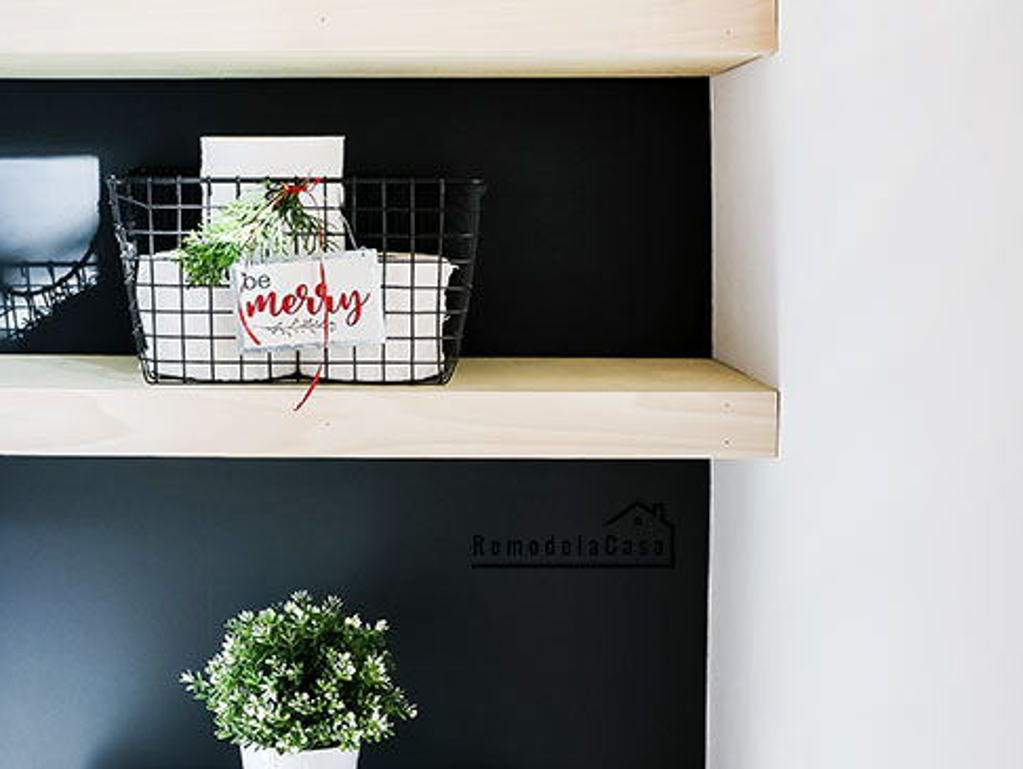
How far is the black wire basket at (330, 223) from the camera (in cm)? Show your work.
Edge pixels: (121, 273), (474, 273)
Physical size ≈ 33.0 cm
Apparent size = 474 - 121 = 353 px
Focal length ≈ 1590 px
Depth = focal length · physical size / apparent size = 1590 · 33.0 / 353 = 148.6 cm
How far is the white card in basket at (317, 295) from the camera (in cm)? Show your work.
Edge pixels: (233, 308), (383, 295)
Physical size ≈ 13.7 cm
Apparent size = √((383 - 233)² + (308 - 295)²) = 151 px
Depth = focal length · physical size / apparent size = 1590 · 13.7 / 151 = 144.3 cm
